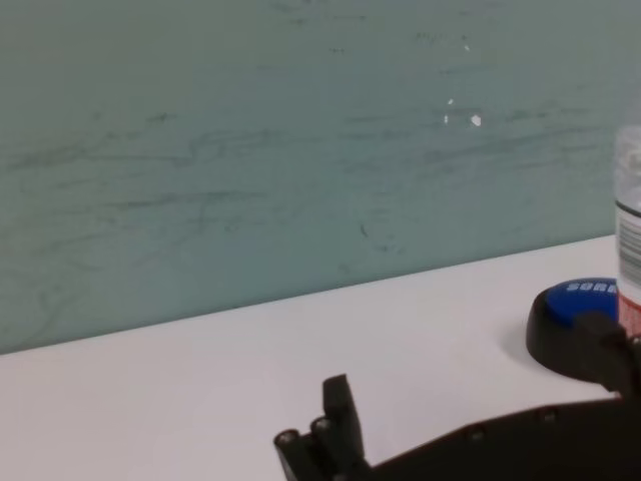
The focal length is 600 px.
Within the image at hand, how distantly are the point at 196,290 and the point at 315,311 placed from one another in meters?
0.102

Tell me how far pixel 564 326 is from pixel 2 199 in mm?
396

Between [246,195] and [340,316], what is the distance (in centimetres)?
12.2

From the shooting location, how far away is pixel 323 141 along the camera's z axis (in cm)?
48.2

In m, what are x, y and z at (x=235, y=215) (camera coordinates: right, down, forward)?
(-0.075, -0.029, 0.487)

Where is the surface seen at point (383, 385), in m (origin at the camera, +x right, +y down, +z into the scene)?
(0.033, 0.081, 0.366)

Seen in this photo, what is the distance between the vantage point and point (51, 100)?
0.433m

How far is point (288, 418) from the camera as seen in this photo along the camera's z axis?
346 millimetres

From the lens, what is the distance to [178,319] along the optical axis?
19.81 inches

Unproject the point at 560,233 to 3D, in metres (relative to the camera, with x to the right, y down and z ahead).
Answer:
(0.212, -0.016, 0.553)

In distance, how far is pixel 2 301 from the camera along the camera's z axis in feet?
1.544

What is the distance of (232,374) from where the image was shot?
1.322 ft

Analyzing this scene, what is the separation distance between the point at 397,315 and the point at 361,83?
0.183m

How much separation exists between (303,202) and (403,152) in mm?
92

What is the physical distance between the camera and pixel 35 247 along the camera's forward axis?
1.518 ft

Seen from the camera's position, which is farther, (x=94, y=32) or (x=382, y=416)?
(x=94, y=32)

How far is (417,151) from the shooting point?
0.501 metres

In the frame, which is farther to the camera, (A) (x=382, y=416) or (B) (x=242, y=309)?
(B) (x=242, y=309)

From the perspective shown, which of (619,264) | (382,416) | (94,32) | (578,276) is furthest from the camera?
(578,276)

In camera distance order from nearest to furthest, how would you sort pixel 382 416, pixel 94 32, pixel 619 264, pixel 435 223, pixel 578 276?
pixel 619 264, pixel 382 416, pixel 94 32, pixel 578 276, pixel 435 223

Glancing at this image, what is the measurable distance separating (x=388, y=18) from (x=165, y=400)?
32.1cm

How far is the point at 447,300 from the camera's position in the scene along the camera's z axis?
1.544 feet

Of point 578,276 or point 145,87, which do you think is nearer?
point 145,87
